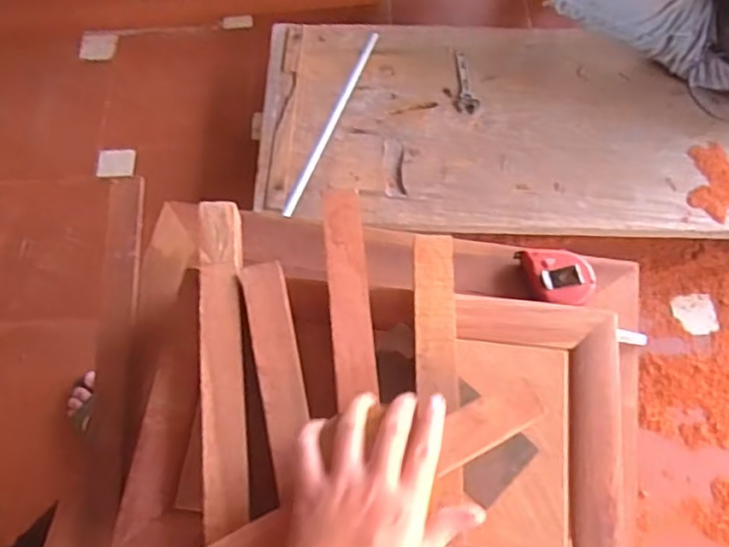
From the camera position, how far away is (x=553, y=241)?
3.990ft

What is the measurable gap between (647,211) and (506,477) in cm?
73.0

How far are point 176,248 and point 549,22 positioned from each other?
1.13 meters

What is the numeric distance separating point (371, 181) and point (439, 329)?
25.16 inches

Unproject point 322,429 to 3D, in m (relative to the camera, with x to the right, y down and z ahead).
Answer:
(-0.029, 0.108, 0.448)

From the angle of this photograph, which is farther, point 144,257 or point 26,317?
point 26,317

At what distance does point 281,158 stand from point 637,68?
675 millimetres

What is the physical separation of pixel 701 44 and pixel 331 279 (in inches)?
35.54

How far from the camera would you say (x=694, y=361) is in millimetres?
1080

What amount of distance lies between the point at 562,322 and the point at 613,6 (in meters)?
0.74

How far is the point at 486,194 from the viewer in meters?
1.09

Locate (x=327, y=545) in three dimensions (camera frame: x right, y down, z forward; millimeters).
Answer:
(-22, 162, 385)

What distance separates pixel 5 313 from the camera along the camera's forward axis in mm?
1178

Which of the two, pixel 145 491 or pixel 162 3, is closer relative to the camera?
pixel 145 491

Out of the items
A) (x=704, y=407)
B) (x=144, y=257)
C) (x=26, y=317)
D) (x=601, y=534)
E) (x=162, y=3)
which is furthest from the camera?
(x=162, y=3)

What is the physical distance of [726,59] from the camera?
1079 mm

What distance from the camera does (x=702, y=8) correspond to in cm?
106.2

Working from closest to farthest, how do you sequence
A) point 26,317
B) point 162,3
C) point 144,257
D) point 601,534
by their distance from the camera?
1. point 601,534
2. point 144,257
3. point 26,317
4. point 162,3

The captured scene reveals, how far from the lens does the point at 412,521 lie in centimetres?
40.1

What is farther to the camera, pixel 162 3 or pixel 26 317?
pixel 162 3

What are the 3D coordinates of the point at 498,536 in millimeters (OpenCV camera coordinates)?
(98, 194, 477)

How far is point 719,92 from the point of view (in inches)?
44.41

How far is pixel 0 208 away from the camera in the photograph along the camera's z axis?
50.30 inches
